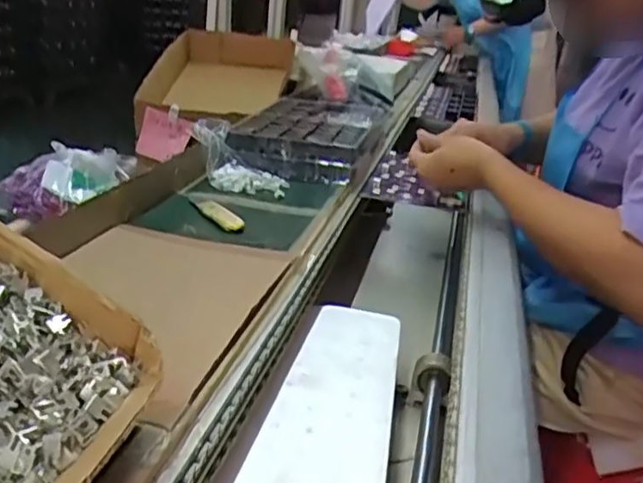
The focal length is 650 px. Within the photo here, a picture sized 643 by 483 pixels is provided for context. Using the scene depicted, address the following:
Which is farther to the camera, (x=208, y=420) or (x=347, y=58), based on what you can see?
(x=347, y=58)

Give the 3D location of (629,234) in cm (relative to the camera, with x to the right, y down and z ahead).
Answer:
(28.9, -0.6, 61.8)

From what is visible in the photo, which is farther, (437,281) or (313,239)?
(437,281)

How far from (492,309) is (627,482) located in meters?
0.566

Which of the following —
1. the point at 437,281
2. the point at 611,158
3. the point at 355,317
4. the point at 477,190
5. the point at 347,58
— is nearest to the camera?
the point at 355,317

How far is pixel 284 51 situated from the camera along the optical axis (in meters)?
1.632

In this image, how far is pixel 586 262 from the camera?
0.666 meters

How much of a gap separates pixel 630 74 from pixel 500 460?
0.506m

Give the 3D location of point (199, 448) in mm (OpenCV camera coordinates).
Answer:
(-72, 122, 385)

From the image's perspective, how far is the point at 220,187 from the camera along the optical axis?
2.788 feet

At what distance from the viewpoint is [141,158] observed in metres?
1.252

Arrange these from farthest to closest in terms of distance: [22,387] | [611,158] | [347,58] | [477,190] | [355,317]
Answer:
1. [347,58]
2. [477,190]
3. [611,158]
4. [355,317]
5. [22,387]

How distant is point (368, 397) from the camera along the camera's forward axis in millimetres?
533

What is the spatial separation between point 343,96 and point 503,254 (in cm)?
98.1

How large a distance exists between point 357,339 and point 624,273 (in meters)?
0.270

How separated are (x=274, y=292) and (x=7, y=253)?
236mm

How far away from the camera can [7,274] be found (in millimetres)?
386

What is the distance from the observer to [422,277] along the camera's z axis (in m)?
1.058

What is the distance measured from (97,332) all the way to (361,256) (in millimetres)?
838

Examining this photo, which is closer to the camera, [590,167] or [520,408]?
[520,408]

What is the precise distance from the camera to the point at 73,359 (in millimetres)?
356

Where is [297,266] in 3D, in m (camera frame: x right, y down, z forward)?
(-0.023, 0.024, 0.620)

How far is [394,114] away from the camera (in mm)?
1608
